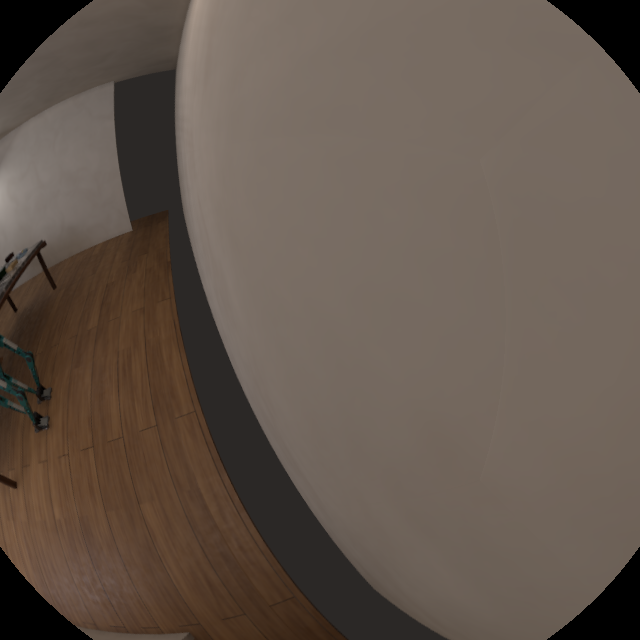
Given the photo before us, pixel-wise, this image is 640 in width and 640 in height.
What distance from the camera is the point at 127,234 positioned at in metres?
2.88

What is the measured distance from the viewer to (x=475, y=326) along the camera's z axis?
6.2 cm

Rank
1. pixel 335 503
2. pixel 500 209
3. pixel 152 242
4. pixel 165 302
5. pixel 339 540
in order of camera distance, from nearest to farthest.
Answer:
pixel 500 209 → pixel 335 503 → pixel 339 540 → pixel 165 302 → pixel 152 242

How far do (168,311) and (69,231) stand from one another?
3239mm

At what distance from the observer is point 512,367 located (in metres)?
0.05

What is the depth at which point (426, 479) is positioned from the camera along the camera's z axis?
101mm

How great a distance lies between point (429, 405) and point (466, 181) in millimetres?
84

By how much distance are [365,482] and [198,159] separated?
717mm

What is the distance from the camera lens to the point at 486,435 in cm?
6.4

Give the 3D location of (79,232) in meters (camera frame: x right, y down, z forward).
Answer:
(-4.068, -1.480, 2.298)

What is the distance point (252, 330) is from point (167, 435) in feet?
4.11

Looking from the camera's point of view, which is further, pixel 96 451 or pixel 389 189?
pixel 96 451

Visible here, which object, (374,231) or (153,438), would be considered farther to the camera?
(153,438)

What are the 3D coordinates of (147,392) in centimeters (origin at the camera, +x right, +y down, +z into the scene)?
(-115.7, 48.6, 124.0)

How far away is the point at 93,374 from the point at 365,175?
2174 mm

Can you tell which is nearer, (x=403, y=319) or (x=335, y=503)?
(x=403, y=319)

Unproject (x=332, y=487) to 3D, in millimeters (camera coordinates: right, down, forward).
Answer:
(19, 255, 297)

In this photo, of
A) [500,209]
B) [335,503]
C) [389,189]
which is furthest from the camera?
[335,503]

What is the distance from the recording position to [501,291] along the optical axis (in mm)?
51

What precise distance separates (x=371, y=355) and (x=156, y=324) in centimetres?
208.5

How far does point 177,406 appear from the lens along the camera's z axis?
1224 millimetres

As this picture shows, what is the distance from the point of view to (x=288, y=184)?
0.421ft

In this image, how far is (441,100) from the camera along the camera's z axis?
40 millimetres
